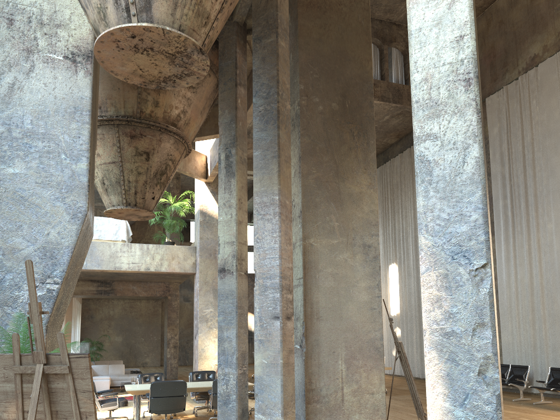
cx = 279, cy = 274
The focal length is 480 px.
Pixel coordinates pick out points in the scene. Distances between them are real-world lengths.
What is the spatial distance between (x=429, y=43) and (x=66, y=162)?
381 cm

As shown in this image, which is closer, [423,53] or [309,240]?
[423,53]

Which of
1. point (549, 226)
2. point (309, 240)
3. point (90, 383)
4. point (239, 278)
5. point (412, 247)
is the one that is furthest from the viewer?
point (412, 247)

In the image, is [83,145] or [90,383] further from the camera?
[83,145]

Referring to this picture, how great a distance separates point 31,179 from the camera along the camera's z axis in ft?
15.7

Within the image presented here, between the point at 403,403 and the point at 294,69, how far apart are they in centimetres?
823

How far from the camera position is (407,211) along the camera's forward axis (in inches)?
719

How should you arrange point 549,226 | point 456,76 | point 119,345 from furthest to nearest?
point 119,345 > point 549,226 > point 456,76

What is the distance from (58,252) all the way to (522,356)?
40.1 ft

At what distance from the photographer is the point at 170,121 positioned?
756 centimetres

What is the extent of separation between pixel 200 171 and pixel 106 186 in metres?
4.96

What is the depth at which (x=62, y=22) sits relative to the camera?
5.06m

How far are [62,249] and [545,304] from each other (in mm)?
11791

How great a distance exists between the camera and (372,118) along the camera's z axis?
6.45m

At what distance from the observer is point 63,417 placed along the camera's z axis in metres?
3.07

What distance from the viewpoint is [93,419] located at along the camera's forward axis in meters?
3.04

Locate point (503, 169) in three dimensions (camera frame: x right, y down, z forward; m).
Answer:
(6.43, -3.04, 13.83)

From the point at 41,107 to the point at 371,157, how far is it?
3.93 meters

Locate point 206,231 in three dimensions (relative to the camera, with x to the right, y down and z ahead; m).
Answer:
(-1.90, -1.13, 12.54)

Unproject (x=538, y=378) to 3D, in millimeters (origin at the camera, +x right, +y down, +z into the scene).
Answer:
(6714, 2681, 12488)

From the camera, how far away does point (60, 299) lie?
5.03m

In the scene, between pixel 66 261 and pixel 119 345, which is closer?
pixel 66 261

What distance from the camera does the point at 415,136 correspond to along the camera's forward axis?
2.46 meters
